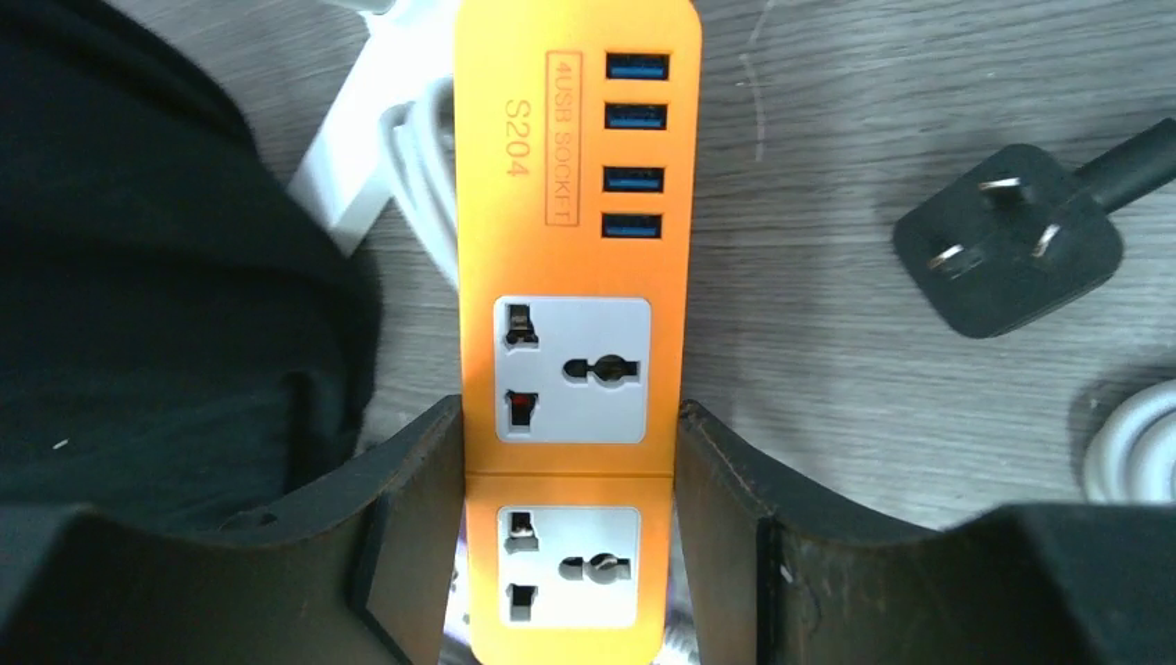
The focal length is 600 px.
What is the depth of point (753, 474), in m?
0.094
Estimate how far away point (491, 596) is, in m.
0.142
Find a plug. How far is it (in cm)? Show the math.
Location: (1010, 243)
Edge pixels: (1013, 146), (1092, 289)
Apparent span = sqrt((1092 - 1013)^2 + (289 - 146)^2) = 163 px
Physical span ≈ 3.4 cm
Distance = focal length * physical span / apparent span = 600 * 3.4 / 163 = 12.5 cm
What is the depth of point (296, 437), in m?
0.222
